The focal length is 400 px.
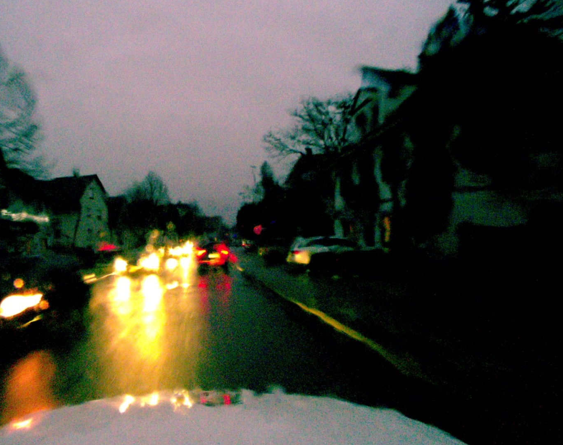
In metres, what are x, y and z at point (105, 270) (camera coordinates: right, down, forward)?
(-10.36, 2.78, 22.00)

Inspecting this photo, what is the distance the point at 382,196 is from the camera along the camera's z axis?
2144cm

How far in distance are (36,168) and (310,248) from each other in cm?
1191

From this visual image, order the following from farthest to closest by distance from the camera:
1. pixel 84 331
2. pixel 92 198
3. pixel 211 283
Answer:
pixel 92 198 > pixel 211 283 > pixel 84 331

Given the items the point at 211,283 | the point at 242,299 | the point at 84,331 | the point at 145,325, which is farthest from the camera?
the point at 211,283

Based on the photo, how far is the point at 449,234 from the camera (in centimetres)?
1767

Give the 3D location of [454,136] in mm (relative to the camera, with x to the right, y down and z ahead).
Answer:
(6699, -3369, 17886)

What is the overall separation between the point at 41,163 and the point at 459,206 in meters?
15.9

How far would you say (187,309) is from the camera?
879cm

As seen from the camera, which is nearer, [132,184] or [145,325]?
[145,325]

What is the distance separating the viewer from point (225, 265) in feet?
68.4

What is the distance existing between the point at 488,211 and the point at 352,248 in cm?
532

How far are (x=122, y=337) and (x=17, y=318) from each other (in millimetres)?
1830

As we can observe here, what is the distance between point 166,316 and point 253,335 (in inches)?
97.8

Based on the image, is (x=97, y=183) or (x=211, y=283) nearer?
(x=211, y=283)

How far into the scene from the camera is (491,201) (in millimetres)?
18038

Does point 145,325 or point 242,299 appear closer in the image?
point 145,325

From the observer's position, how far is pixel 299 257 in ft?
61.7

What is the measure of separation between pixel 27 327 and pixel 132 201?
42.3 m

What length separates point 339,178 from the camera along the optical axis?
27.7 m

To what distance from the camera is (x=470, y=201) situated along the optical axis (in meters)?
17.9

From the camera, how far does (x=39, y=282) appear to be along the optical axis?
21.3ft

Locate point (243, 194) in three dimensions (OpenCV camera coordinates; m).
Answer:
(-3.65, -2.48, 36.83)
